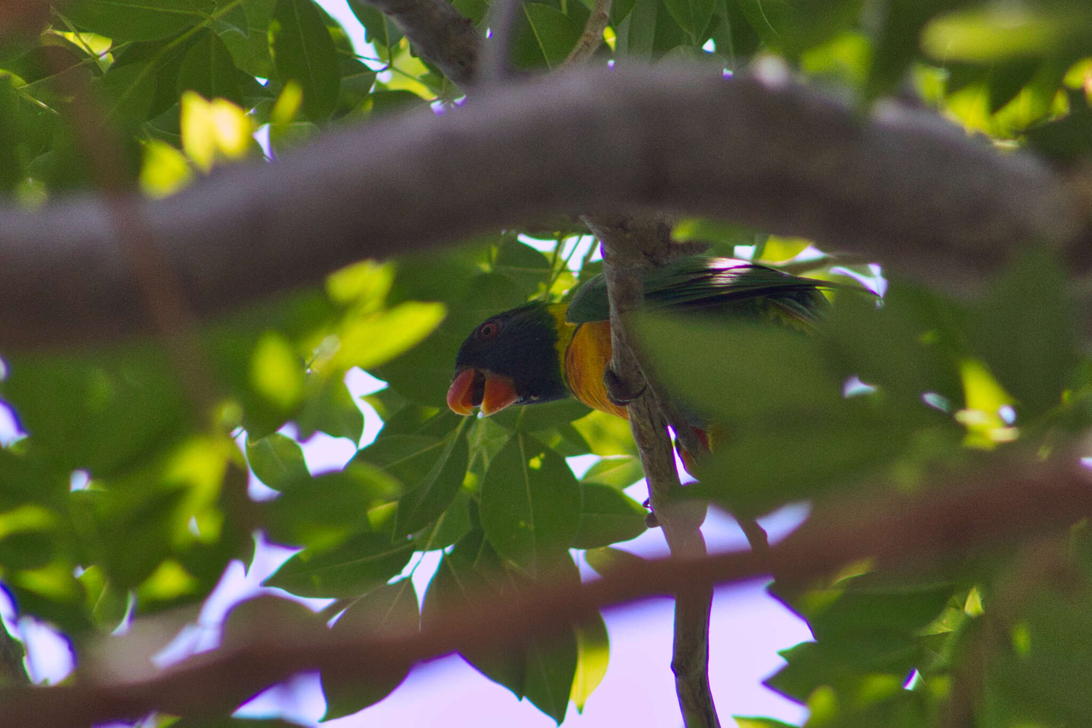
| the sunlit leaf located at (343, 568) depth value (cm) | 46.9 |
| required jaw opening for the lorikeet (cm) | 7.7 |
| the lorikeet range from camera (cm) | 66.3 |
